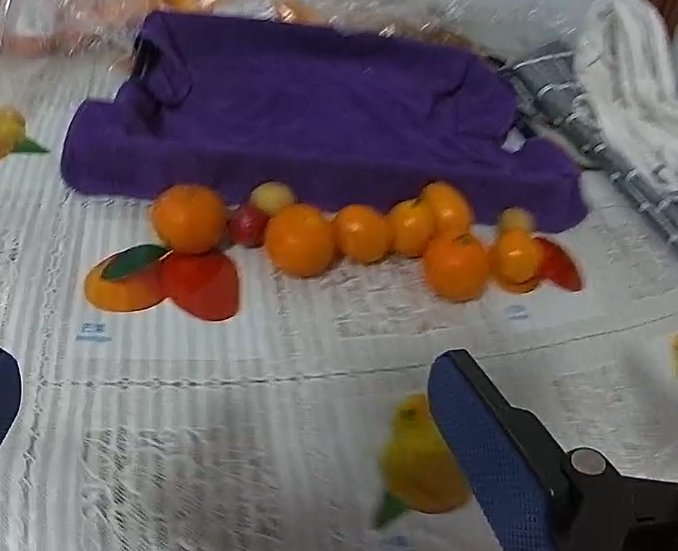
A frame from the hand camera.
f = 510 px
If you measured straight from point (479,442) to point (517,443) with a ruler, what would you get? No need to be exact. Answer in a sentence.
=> They're about 13 mm apart.
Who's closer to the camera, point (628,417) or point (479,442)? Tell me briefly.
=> Looks like point (479,442).
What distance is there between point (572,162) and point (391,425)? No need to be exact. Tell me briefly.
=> Straight line: 259 mm.
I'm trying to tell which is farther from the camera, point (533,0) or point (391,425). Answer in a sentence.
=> I'd go with point (533,0).
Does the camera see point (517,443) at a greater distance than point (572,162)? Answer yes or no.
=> no
